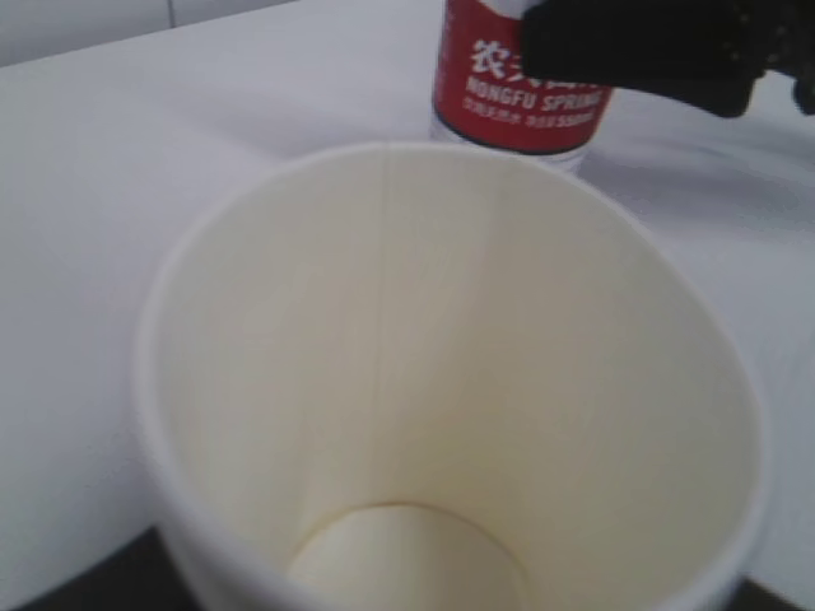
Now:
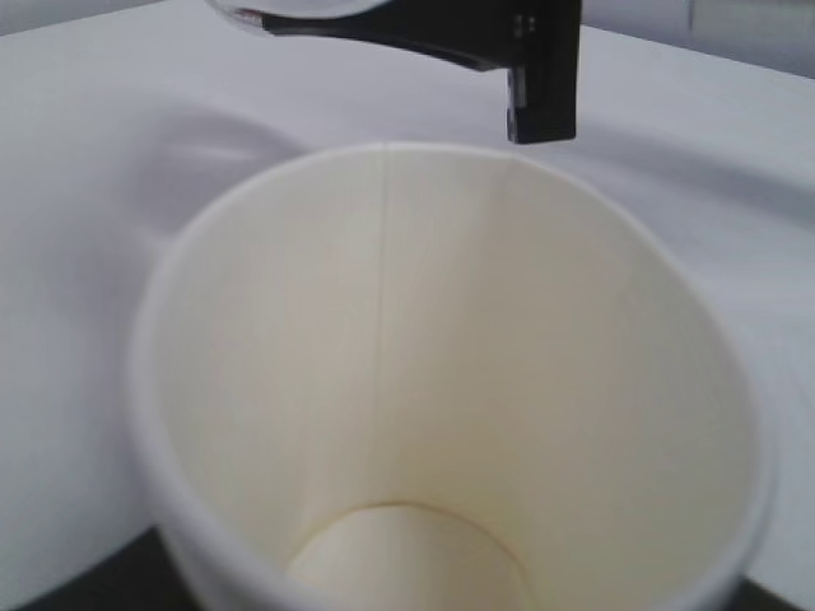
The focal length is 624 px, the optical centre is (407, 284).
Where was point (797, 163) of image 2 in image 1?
out of view
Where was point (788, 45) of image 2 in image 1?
out of view
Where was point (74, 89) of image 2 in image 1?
[272, 72]
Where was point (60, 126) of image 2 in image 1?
[272, 104]
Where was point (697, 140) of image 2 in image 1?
out of view
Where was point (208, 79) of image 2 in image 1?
[383, 66]
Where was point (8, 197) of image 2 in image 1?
[250, 163]
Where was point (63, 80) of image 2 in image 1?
[260, 64]
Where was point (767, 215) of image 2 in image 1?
out of view
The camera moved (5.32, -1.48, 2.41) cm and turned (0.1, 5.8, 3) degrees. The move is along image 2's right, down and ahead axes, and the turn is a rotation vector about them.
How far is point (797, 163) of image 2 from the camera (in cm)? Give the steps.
In image 1: out of view, so can't triangulate
Estimated depth ~ 35.4 cm
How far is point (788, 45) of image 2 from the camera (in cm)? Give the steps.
In image 1: out of view, so can't triangulate
Estimated depth ~ 54.4 cm
